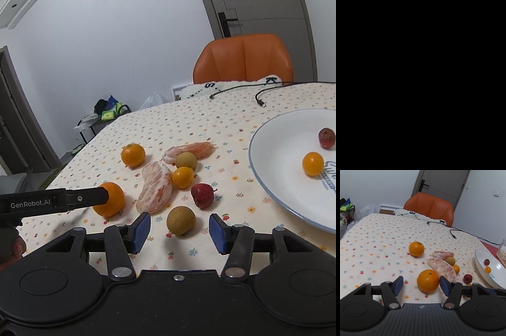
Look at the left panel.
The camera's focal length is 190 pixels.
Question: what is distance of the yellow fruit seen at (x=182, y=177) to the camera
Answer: About 21.8 cm.

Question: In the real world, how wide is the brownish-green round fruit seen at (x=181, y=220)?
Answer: About 2.7 cm.

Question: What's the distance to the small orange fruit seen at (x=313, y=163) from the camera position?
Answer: About 16.0 cm.

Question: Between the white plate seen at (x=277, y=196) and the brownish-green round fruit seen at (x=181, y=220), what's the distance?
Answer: About 8.3 cm.

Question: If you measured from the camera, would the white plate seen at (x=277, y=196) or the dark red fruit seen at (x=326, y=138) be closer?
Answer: The white plate.

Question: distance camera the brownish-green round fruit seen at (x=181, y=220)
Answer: About 16.6 cm.

